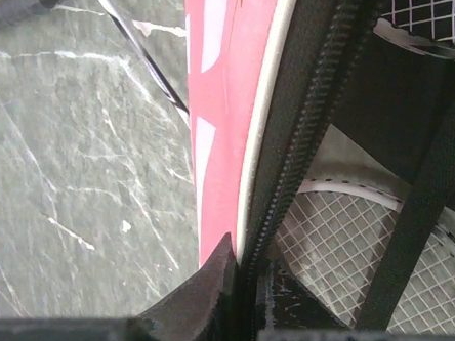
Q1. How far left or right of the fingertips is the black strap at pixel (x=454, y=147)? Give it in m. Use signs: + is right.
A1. +0.092

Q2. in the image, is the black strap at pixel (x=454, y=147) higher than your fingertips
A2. yes

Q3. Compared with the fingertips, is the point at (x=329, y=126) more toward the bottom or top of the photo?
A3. top

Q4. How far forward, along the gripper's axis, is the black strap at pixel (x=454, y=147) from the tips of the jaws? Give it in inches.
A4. 2.7

